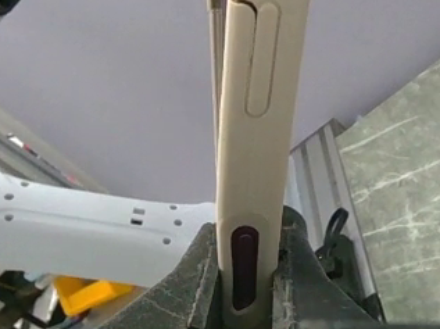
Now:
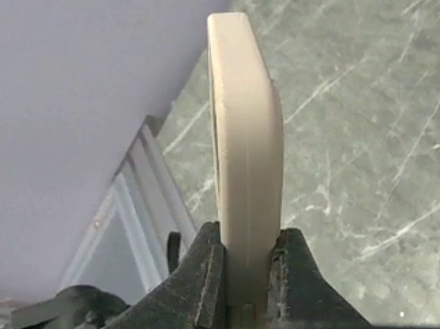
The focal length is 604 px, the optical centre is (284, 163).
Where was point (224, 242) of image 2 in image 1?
on the gripper
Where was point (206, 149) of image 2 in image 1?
[387, 157]
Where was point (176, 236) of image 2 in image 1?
[344, 213]
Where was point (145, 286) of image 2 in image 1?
hidden
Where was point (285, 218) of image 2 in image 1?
out of view
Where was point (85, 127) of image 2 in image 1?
hidden
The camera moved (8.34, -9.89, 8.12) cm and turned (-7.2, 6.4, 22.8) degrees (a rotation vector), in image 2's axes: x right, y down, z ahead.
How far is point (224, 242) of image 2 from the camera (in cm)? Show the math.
Same point in image 1: it moves with the camera, so can't triangulate
Depth ~ 12.2 cm
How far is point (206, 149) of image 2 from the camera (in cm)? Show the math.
Same point in image 1: (387, 157)
Lens distortion: small
Corrected for the turn = (387, 157) rotated by (7.2, -6.4, -22.8) degrees = (296, 57)
Disparity in y = 57 - 149 = -92 px
Pixels from centre = 57 - 163 = -106 px
Depth = (focal length * move down - pixels from centre * move ahead) / disparity = (604 * (-9.89) - (-106) * 8.12) / (-92) = (-5973.56 - (-860.72)) / (-92) = -5112.84 / (-92) = 55.6 cm
